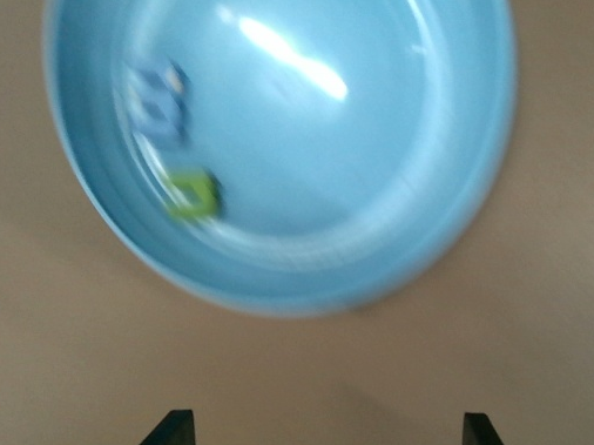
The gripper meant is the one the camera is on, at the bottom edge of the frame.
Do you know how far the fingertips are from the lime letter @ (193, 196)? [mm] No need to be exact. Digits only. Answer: 131
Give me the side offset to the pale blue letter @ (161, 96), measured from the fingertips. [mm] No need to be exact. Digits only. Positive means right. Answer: -81
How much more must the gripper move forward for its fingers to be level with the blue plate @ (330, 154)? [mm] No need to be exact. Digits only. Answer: 60
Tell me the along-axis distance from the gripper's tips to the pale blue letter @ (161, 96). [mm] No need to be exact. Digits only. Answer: 59
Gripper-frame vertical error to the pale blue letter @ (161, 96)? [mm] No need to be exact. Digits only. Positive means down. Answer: -136
